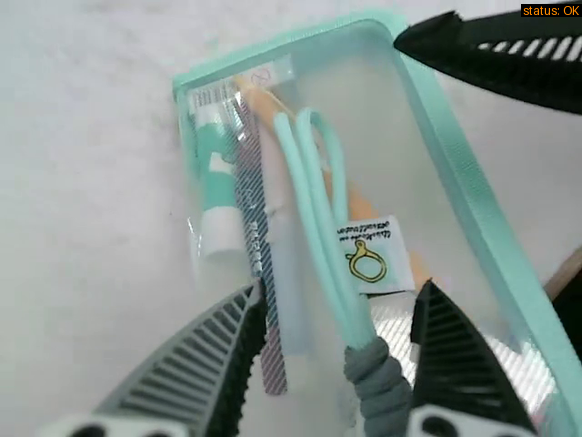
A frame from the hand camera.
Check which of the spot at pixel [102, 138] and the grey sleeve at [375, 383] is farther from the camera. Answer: The spot at pixel [102, 138].
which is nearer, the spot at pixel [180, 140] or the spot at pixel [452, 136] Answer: The spot at pixel [452, 136].
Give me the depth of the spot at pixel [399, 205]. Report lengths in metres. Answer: 0.23 m.
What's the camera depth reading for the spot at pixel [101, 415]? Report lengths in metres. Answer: 0.08 m.
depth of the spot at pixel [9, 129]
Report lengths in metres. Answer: 0.26 m.
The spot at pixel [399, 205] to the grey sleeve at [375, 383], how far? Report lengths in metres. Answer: 0.14 m.
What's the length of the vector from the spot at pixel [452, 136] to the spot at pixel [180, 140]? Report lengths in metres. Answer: 0.15 m.
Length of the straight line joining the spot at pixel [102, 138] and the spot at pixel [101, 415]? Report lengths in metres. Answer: 0.21 m.
